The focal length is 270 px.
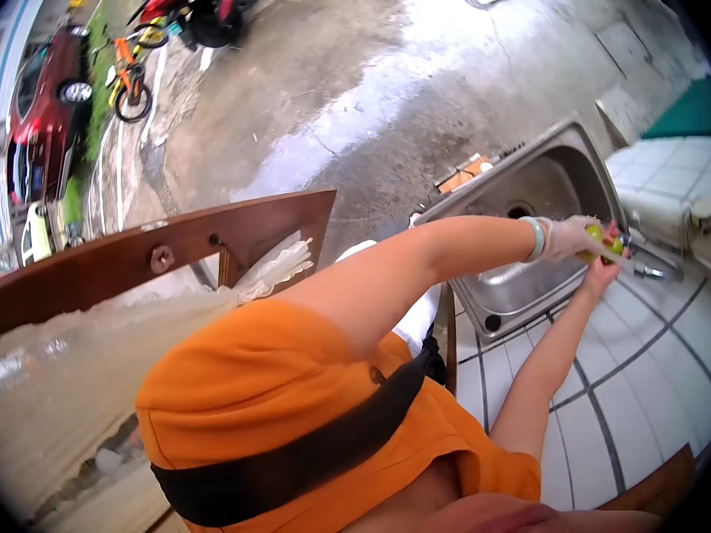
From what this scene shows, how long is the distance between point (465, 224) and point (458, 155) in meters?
1.081

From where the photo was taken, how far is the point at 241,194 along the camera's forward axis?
5.163 ft

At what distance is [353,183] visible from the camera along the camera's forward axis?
132.3cm

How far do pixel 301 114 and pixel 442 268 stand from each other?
1.382 metres

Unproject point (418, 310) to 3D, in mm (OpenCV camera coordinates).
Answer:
(146, 101, 613)

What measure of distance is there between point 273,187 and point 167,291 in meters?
1.154

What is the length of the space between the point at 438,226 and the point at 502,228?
0.084 meters

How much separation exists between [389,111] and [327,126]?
1.100ft

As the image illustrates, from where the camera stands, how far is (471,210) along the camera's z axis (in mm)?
665

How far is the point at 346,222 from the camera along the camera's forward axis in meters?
1.421

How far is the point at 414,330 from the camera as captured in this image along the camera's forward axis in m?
0.547

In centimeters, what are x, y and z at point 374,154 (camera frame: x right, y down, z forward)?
(9.6, -53.8, 124.3)

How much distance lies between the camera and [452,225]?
26.3cm

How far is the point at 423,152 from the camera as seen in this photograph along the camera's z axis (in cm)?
116.9

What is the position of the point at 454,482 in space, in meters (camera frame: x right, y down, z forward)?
(0.077, 0.164, 0.148)

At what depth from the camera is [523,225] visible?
28.7cm

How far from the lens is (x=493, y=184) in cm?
63.7

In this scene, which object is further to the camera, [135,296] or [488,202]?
[488,202]

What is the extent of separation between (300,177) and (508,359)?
1300mm
